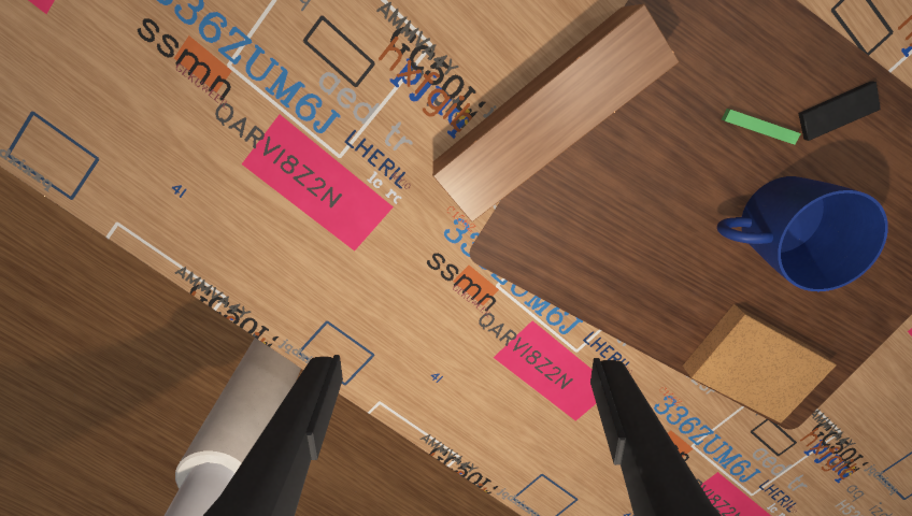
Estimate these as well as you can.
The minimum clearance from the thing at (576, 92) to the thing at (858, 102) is 15 centimeters.
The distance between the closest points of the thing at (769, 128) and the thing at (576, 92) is 9 centimeters.
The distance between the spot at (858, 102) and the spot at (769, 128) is 8 centimeters.
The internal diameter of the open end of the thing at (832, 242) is 9 centimeters.
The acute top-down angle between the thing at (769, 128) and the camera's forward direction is 69 degrees.
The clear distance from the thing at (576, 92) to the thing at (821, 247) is 16 centimeters.
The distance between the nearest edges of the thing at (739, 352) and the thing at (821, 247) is 6 centimeters.
